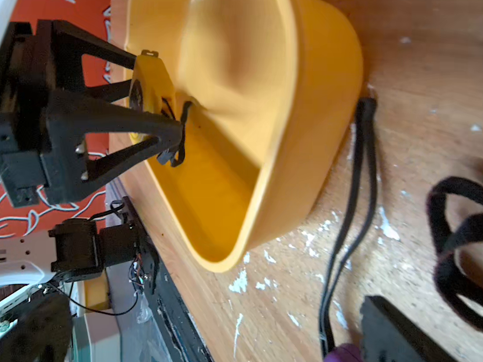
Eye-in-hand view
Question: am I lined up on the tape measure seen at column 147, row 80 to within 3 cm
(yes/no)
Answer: No.

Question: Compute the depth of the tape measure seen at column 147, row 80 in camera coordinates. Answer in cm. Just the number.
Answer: 20

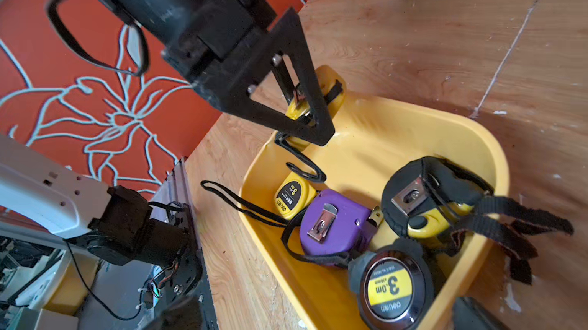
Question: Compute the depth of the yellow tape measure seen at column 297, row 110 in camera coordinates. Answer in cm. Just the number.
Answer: 21

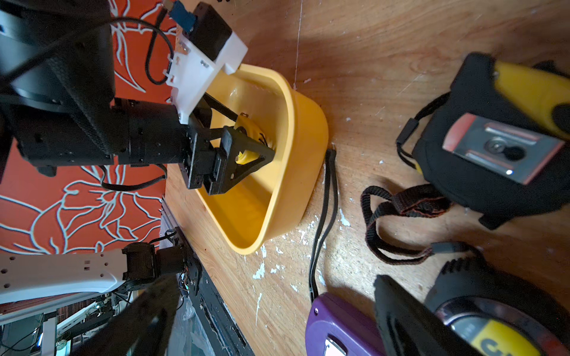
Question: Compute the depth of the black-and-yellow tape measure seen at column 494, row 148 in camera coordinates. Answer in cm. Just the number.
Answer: 9

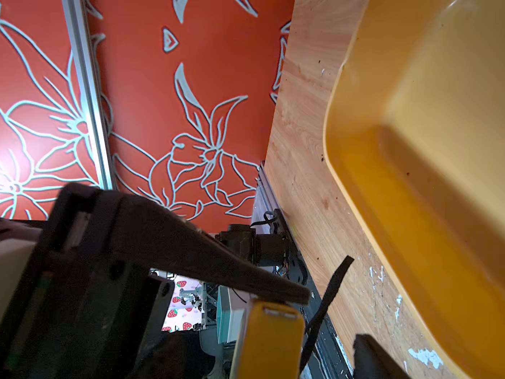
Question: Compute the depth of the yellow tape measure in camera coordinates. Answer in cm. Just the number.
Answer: 9

